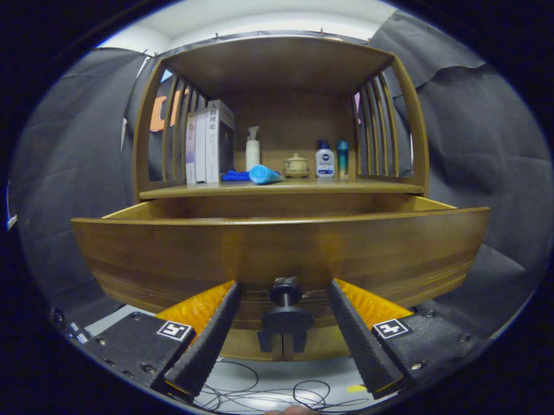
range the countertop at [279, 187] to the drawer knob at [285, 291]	7.0 inches.
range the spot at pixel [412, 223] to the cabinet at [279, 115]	23.0 inches.
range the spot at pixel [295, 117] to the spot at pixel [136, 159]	20.0 inches.
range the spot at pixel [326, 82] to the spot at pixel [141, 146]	22.2 inches.
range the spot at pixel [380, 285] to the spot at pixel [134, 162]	17.2 inches.
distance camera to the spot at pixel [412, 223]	5.0 inches.
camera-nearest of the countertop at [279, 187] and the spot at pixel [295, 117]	The countertop at [279, 187].
